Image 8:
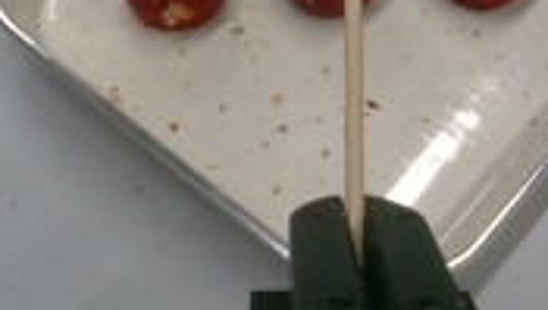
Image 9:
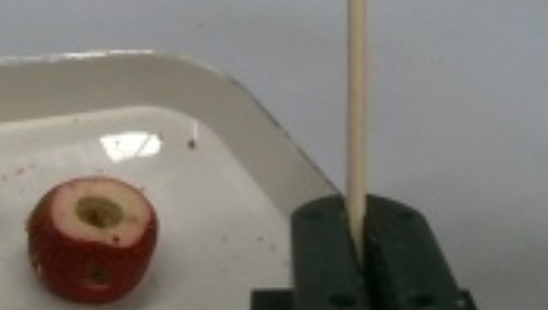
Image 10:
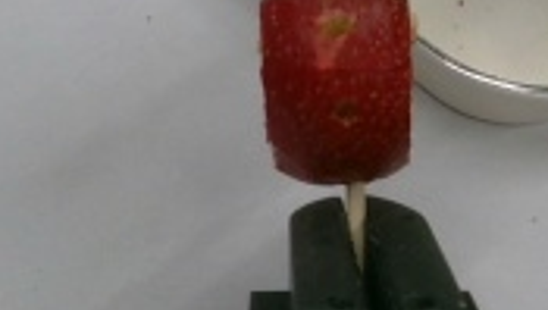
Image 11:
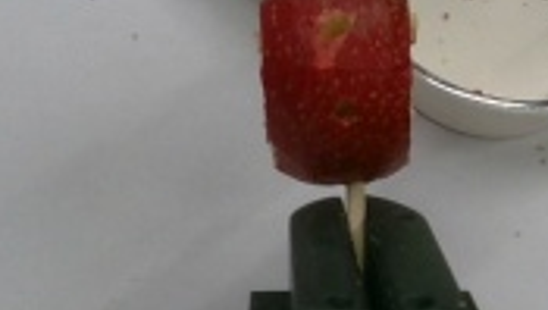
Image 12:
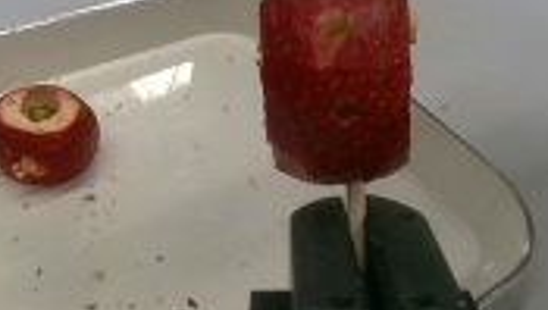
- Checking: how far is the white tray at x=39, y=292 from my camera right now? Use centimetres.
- 16.4 centimeters
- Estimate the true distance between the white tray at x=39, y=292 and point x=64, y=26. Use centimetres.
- 9.4 centimeters
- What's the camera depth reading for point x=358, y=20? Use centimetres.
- 7.4 centimeters
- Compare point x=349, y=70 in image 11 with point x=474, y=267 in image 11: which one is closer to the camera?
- point x=349, y=70 in image 11
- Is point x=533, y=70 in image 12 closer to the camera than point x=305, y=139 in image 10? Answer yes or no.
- no
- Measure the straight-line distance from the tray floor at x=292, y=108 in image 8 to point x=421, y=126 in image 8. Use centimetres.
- 3.3 centimeters
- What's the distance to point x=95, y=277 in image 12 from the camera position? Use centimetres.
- 17.0 centimeters
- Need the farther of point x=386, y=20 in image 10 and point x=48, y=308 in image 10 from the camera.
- point x=48, y=308 in image 10
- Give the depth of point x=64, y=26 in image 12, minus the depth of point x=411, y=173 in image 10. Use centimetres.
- 7.4 centimeters
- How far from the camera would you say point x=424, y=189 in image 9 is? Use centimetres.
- 24.9 centimeters
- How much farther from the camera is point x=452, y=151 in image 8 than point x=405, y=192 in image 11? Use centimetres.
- 2.6 centimeters
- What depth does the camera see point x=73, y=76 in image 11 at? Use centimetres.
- 16.3 centimeters
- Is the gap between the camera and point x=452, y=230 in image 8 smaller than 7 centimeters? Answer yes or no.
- no
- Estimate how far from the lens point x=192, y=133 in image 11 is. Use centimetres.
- 15.4 centimeters
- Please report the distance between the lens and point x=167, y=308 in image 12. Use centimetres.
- 16.7 centimeters
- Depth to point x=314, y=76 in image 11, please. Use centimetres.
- 7.3 centimeters
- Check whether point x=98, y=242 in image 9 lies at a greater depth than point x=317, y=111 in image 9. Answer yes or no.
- no
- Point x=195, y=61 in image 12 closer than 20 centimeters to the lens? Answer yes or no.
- no
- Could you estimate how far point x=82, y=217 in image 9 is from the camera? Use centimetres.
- 16.3 centimeters
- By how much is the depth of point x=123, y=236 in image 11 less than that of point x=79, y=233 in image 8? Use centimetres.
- 2.3 centimeters
